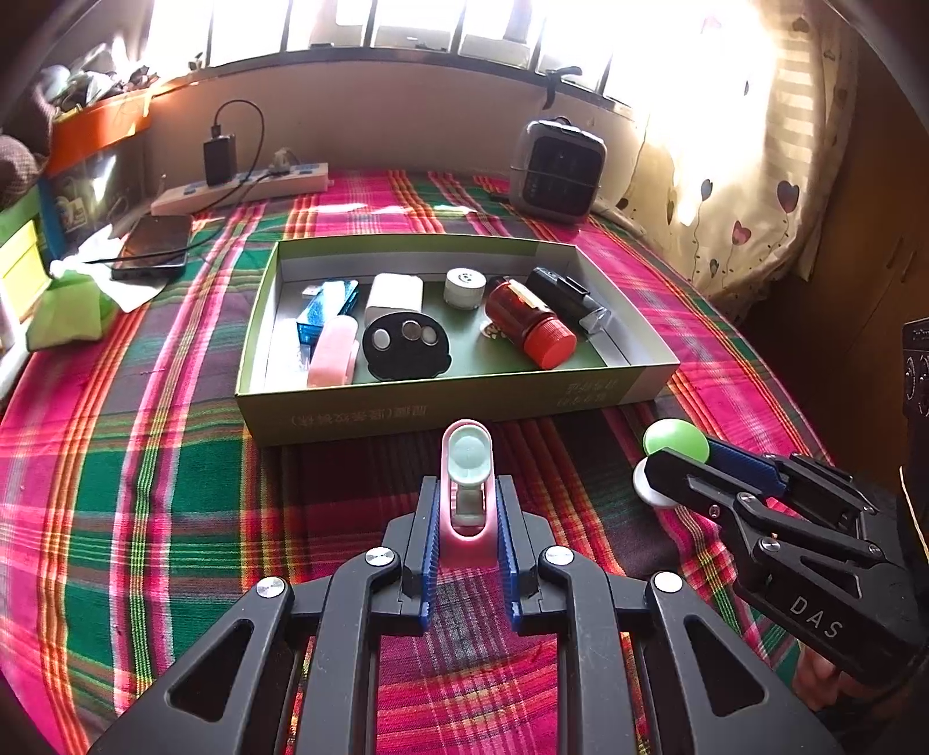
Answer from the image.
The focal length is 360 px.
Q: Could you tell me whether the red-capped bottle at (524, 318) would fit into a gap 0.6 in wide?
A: no
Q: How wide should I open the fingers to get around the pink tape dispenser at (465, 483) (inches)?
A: roughly 0.7 in
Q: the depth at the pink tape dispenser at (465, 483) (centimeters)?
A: roughly 10.6 cm
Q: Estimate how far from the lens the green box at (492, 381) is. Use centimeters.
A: roughly 15.3 cm
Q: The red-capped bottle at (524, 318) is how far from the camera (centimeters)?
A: roughly 20.3 cm
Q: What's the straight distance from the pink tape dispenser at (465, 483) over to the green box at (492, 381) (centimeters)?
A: roughly 5.8 cm
